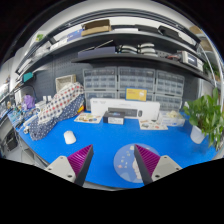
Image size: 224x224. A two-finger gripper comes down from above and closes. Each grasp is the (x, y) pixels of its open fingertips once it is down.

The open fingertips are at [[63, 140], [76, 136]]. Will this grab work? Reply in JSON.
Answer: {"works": true}

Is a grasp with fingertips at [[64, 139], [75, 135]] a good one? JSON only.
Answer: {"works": true}

